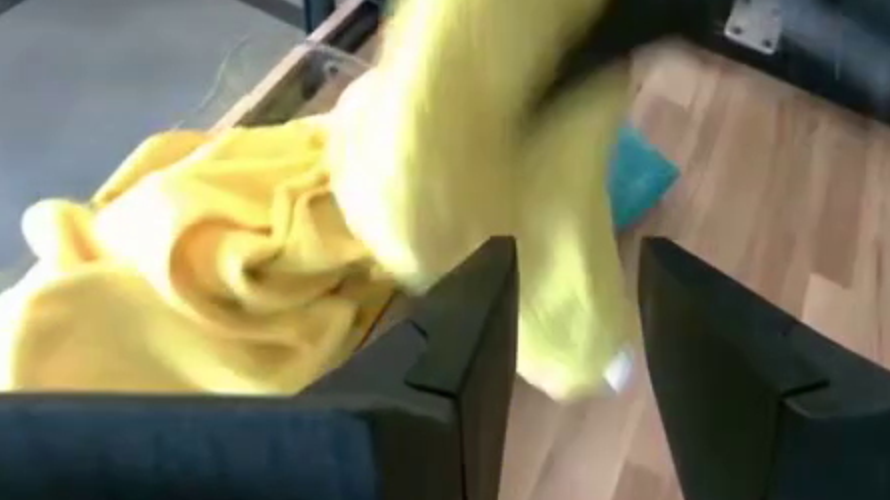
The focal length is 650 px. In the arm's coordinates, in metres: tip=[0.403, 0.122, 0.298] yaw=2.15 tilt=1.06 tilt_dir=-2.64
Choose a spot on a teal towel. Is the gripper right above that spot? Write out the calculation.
Teal towel: pixel (645, 173)
Going straight down, the gripper lands: below the image
Error right in the image ≈ 0.115 m
Error up in the image ≈ 0.246 m
Image right, in the arm's axes = (cos(yaw), sin(yaw)) = (cos(2.15), sin(2.15)) = (-0.547, 0.837)
Image up, in the arm's axes = (-sin(yaw), cos(yaw)) = (-0.837, -0.547)
Move = error right × image right + error up × image up = 0.115 × (-0.547, 0.837) + 0.246 × (-0.837, -0.547) = (-0.269, -0.038) m
New position = tip + move = (0.403, 0.122) + (-0.269, -0.038) = (0.134, 0.084) m
Length of the move = √((-0.269)² + (-0.038)²) = 0.272 m
Lined up (within 0.02 m)? 0.272 ≥ 0.02, so no
